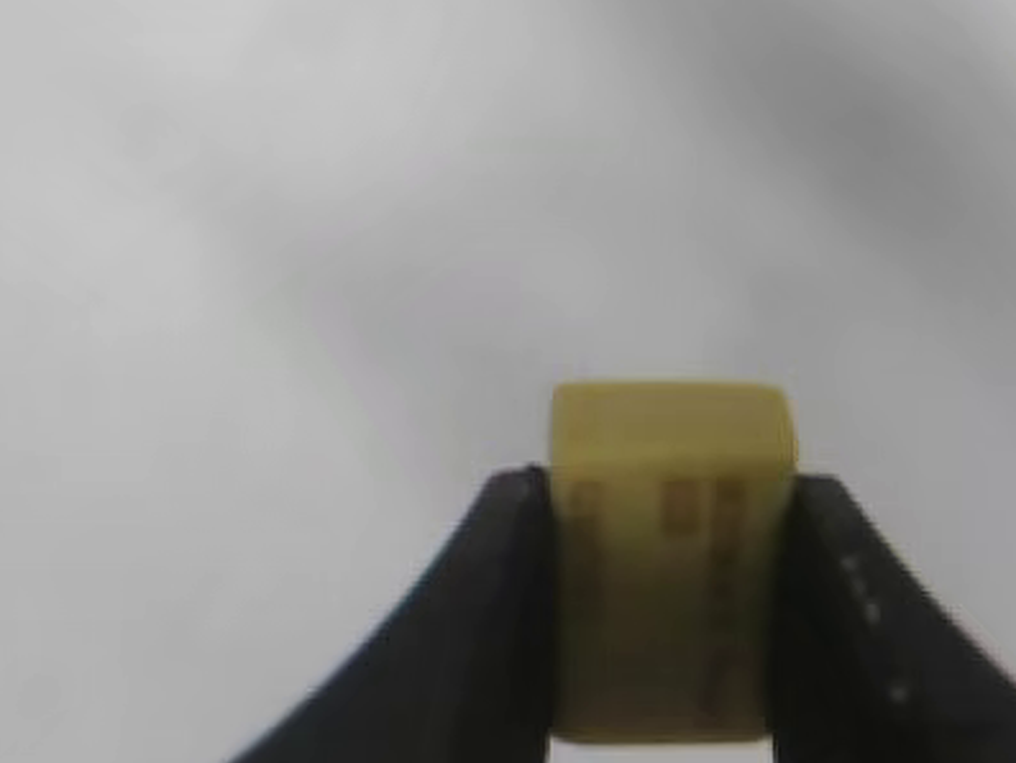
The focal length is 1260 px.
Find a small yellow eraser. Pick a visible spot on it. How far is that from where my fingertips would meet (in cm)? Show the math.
Where the fingertips would meet: pixel (663, 602), depth ≈ 12.0 cm
Small yellow eraser: pixel (666, 433), depth ≈ 10.9 cm
Forward = object depth - fingertip depth = 10.9 - 12.0 = -1.1 cm
Right of the fingertips ≈ 0.0 cm
Down from the fingertips ≈ -1.8 cm
Straight-line distance = sqrt(forward^2 + right^2 + down^2) = sqrt((-1.1)^2 + 0.0^2 + (-1.8)^2) = 2.1 cm
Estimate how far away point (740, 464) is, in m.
0.107
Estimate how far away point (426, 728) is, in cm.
7.6
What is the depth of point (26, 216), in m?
0.192
